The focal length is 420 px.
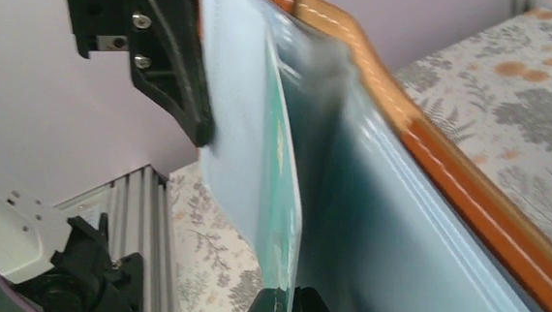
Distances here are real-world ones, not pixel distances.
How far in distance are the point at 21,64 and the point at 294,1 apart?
0.642m

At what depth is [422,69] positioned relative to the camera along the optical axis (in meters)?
0.688

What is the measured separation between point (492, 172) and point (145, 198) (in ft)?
1.687

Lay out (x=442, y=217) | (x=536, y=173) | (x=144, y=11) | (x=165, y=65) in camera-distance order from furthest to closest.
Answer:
(x=536, y=173), (x=165, y=65), (x=144, y=11), (x=442, y=217)

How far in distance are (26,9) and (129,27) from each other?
501mm

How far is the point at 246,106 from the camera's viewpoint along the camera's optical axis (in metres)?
0.122

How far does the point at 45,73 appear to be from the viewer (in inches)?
24.55

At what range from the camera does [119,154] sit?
2.399 ft

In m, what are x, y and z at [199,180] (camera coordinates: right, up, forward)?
(-0.122, -0.040, 0.674)

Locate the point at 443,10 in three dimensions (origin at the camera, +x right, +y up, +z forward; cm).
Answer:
(29.0, 25.3, 71.5)

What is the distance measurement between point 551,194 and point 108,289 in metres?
0.494

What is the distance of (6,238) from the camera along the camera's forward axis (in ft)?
1.207

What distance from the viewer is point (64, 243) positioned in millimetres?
409

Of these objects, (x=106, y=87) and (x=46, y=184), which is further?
(x=46, y=184)

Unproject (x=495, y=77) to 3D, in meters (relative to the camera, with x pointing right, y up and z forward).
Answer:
(0.326, 0.117, 0.608)

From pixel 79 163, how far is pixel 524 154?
0.677 m

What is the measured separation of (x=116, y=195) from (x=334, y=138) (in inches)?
27.13

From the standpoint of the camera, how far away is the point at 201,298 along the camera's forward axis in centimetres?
49.6

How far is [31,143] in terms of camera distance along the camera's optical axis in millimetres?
681

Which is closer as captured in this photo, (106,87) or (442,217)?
(442,217)

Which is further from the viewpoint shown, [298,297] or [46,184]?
[46,184]

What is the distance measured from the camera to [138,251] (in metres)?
0.594

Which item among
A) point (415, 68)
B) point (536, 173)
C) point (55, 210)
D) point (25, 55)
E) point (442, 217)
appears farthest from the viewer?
point (415, 68)
